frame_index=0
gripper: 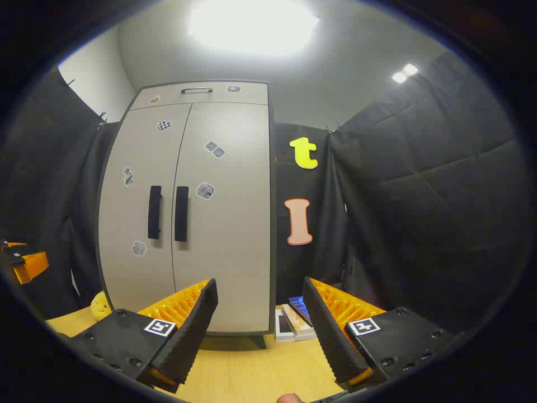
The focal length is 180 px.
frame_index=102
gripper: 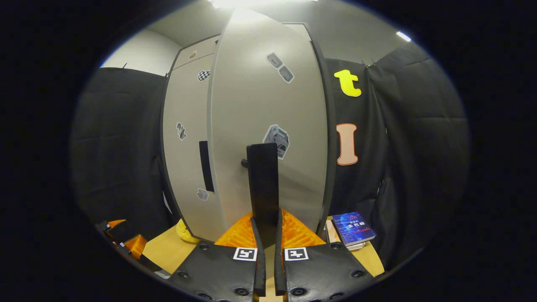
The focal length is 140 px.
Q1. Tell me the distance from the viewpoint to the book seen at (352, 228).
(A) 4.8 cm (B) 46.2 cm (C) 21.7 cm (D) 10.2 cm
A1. (B)

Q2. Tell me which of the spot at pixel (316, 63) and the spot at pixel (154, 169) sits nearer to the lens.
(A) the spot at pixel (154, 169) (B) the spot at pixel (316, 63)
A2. (B)

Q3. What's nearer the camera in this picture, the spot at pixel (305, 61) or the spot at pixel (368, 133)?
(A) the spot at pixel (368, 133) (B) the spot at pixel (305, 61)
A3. (B)

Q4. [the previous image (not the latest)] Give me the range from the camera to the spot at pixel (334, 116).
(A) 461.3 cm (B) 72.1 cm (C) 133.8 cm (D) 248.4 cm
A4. (C)

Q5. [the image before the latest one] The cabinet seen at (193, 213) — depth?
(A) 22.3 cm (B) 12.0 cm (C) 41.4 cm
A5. (C)

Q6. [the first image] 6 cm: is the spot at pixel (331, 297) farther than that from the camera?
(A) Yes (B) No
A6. (A)

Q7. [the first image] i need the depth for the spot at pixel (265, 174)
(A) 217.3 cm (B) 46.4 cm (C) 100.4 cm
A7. (B)

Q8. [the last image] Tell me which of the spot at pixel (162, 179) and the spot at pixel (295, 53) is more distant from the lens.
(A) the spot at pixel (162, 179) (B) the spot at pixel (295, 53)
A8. (A)

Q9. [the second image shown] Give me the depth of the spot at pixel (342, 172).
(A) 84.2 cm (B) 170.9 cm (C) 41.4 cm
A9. (A)

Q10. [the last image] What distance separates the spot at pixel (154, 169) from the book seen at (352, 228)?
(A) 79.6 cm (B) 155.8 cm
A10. (B)

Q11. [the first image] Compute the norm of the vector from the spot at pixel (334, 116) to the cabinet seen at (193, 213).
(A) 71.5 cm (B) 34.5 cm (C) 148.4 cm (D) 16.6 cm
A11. (C)

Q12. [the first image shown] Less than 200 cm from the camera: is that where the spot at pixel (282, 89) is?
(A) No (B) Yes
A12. (B)

